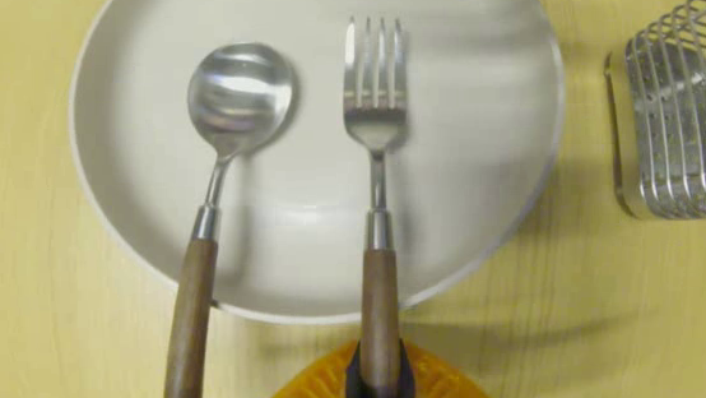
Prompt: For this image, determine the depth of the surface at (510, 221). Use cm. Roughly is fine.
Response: Close to 14 cm.

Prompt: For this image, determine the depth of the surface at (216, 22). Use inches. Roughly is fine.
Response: Roughly 7 in.

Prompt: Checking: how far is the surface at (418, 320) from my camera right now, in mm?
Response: Around 161 mm.

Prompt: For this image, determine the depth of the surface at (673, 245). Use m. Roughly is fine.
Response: About 0.17 m from the camera.

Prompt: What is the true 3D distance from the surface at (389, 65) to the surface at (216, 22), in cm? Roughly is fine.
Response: I get 8 cm.

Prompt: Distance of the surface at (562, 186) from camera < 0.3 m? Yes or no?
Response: yes

